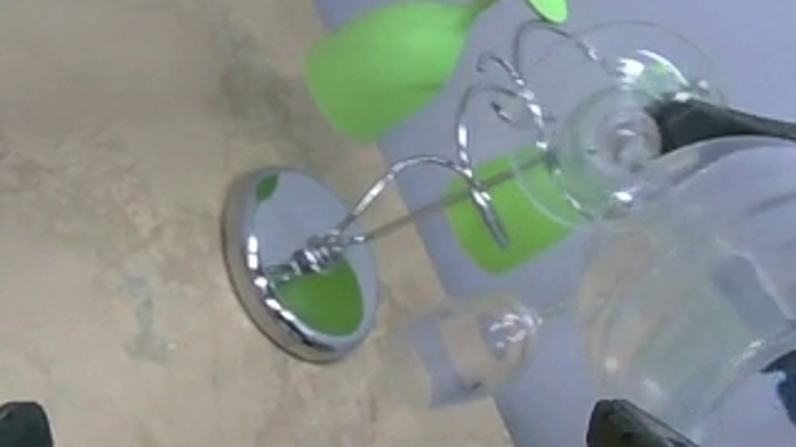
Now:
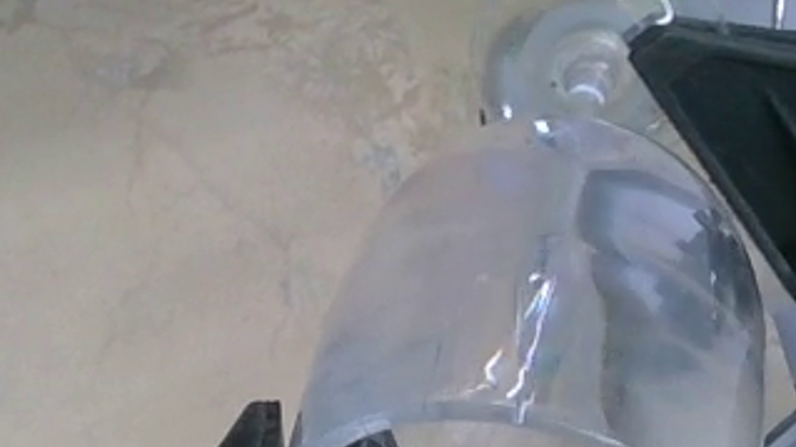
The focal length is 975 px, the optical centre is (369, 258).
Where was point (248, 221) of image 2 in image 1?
[9, 347]
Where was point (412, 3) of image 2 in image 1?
[152, 151]
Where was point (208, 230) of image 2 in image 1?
out of view
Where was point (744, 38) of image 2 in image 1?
moved
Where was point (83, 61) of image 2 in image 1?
out of view
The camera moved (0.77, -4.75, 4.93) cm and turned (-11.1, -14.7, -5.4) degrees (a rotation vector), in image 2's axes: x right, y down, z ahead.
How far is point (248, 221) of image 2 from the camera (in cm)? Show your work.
Match in image 1: (9, 347)
Lens distortion: small
Without the rotation = (9, 347) rotated by (11.1, 14.7, 5.4) degrees = (276, 136)
Shift in y = 136 - 221 = -85 px
Pixels from centre = 136 - 258 = -122 px
Depth = (focal length · move down - pixels from centre · move ahead) / shift = (975 · (-4.75) - (-122) · 4.93) / (-85) = (-4631.25 - (-601.46)) / (-85) = -4029.79 / (-85) = 47.4 cm
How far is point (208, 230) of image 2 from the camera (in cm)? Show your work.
Match in image 1: out of view, so can't triangulate
Estimated depth ≈ 46.7 cm
